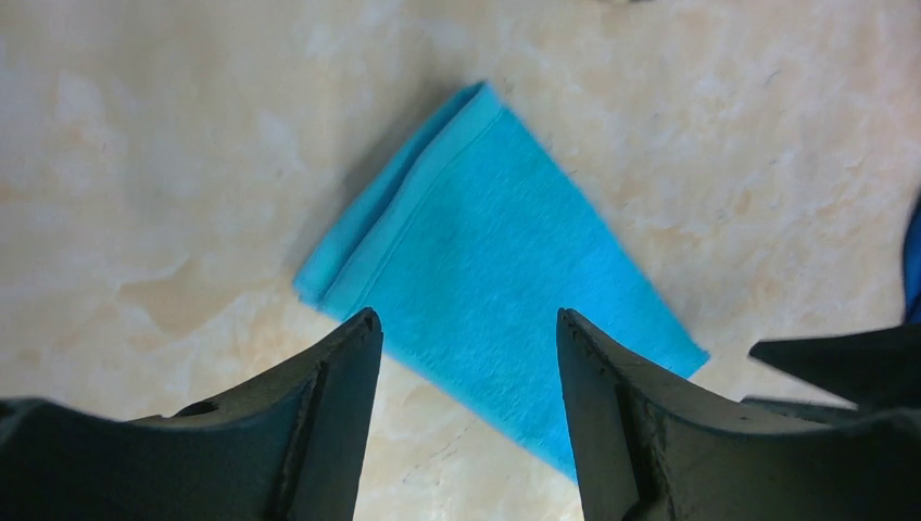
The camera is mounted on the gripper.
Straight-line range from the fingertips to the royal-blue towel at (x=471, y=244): 3.1 in.
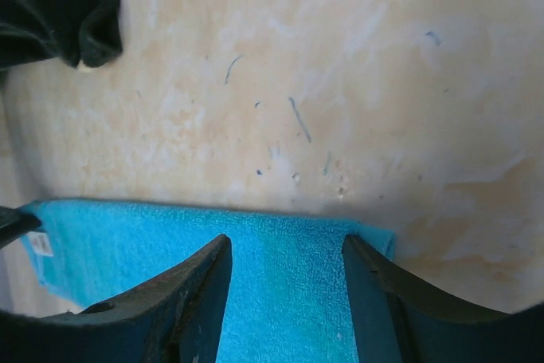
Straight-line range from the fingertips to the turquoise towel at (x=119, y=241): 8.1 in.
